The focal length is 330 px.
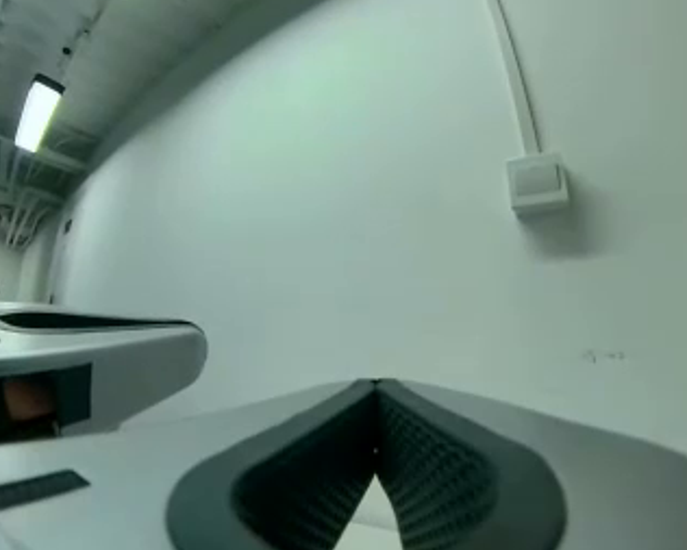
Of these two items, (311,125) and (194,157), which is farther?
(194,157)

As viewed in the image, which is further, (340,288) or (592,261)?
(340,288)

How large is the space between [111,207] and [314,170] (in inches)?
64.16

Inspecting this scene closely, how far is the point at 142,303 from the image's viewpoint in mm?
1221

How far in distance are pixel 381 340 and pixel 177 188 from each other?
104.7 centimetres

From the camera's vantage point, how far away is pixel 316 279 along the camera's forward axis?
0.704m

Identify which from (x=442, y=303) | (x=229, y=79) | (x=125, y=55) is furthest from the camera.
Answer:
(x=125, y=55)

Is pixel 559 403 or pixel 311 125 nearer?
pixel 559 403

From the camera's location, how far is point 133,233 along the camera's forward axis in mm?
1410

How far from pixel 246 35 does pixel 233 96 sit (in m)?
0.361

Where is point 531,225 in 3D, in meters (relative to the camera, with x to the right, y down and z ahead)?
(0.293, -0.071, 0.460)

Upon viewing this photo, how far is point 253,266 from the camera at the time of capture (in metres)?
0.836

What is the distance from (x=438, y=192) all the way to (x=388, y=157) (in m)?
0.144

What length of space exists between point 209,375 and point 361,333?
1.670ft

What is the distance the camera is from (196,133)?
1198mm

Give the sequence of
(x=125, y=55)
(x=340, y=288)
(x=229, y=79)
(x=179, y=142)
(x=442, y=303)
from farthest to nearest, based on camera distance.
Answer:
(x=125, y=55) > (x=179, y=142) > (x=229, y=79) > (x=340, y=288) > (x=442, y=303)

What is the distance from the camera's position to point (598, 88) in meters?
0.397

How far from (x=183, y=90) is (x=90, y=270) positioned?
1233 millimetres

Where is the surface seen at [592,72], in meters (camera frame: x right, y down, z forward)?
(0.430, -0.336, 0.402)

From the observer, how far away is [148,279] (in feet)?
4.001

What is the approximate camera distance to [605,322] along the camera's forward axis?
38.4cm

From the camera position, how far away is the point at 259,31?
1.090 metres

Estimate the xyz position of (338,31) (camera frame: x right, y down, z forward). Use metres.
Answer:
(-0.030, -0.714, 0.805)
